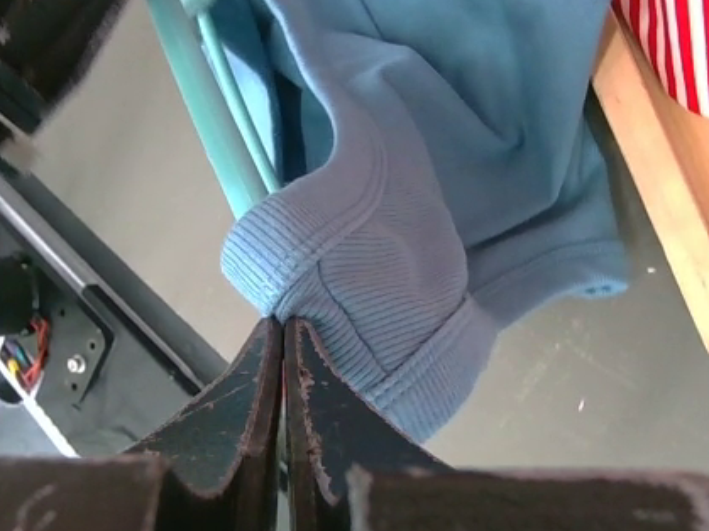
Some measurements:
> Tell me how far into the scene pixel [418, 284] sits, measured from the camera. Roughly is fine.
17 centimeters
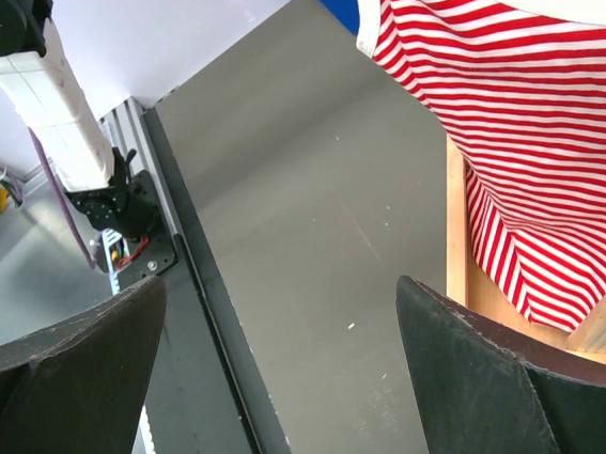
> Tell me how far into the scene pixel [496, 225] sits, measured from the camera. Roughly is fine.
39 centimeters
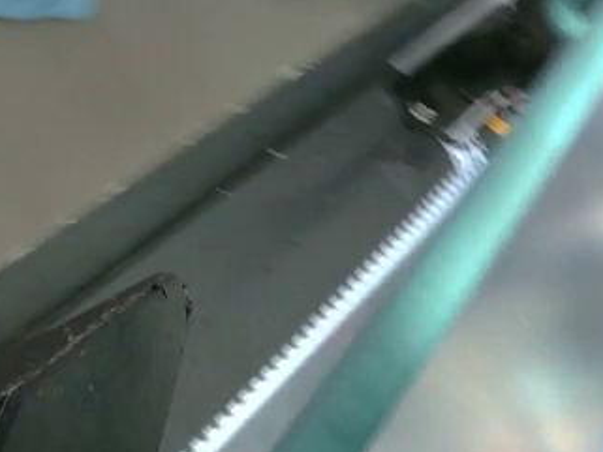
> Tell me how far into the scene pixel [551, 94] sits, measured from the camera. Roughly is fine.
18 centimeters
